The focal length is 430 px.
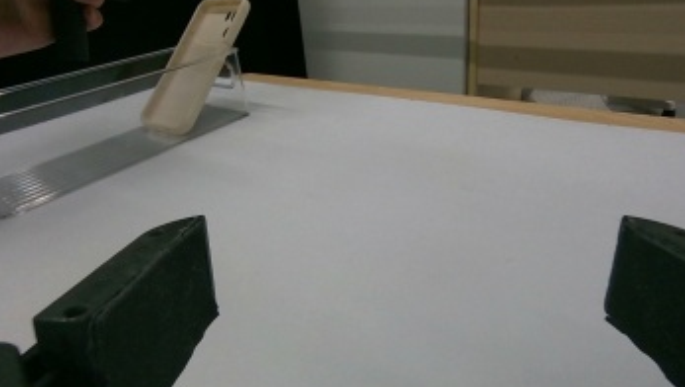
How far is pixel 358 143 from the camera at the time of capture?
0.399 m

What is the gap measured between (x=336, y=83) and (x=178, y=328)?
0.587 m

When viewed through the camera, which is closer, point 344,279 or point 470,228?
point 344,279

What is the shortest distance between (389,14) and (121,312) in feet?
5.509

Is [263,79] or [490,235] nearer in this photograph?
[490,235]

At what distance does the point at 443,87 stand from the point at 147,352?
161.9 centimetres

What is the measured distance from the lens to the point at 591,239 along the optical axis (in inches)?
9.28

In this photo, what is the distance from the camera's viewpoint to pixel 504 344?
183 millimetres

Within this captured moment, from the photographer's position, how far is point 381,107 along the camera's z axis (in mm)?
477

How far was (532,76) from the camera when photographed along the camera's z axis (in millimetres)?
1407

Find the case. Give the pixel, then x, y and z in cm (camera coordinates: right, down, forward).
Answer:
(196, 64), at (-14.7, -13.1, 44.6)

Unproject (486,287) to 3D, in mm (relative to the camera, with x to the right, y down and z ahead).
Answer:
(74, 48, 215)

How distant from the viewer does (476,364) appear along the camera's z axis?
0.577 feet

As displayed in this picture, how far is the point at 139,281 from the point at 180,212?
269 mm

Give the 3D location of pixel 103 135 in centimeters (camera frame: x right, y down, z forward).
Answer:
(-21.1, -5.1, 39.4)

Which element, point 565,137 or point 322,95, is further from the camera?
point 322,95

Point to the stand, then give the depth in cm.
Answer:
[101,156], 39.5 cm

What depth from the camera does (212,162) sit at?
0.398 m

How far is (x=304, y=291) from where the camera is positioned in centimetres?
23.0
